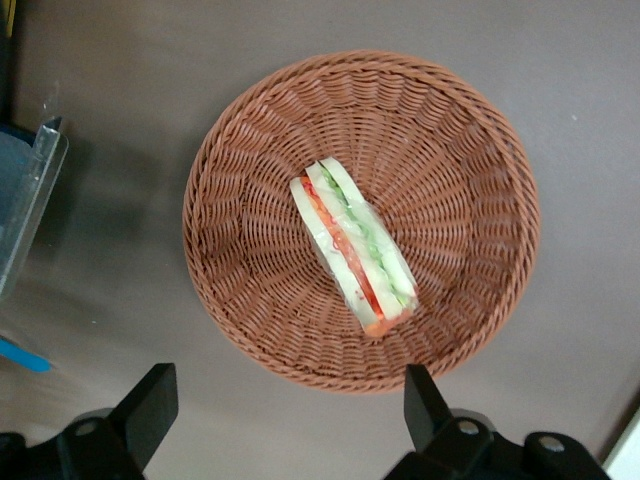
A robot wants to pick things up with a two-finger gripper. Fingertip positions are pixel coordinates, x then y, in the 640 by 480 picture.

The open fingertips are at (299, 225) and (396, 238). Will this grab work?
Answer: No

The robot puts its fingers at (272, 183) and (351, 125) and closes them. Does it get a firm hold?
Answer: No

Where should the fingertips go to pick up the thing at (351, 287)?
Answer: [[321, 300], [423, 242]]

